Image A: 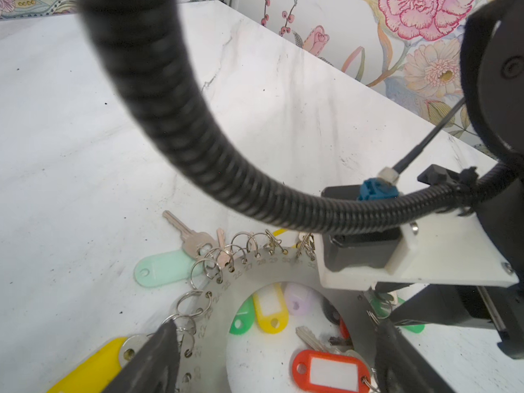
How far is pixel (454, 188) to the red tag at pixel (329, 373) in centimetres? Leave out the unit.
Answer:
13.4
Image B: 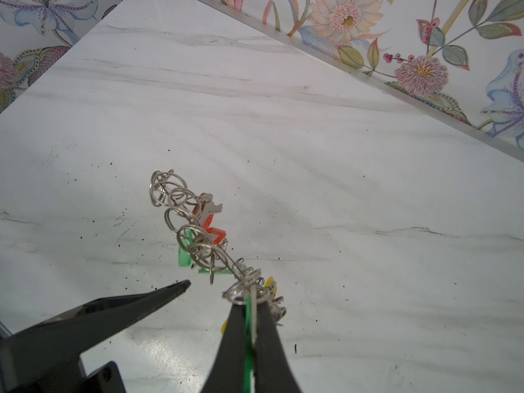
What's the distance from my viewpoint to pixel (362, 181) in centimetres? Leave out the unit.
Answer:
41.9
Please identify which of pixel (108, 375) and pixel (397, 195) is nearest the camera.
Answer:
pixel (108, 375)
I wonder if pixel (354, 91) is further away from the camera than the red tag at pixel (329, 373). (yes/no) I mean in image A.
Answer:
Yes
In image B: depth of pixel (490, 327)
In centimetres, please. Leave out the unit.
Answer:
36.9
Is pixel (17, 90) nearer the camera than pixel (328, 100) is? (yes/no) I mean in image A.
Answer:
Yes
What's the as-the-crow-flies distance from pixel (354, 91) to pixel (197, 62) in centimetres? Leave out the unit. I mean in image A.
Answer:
28.6
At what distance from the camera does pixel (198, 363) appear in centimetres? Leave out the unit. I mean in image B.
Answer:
32.9
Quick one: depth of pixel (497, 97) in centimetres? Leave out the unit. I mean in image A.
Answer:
8.2
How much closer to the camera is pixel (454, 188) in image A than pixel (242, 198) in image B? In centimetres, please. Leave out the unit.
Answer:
28.2
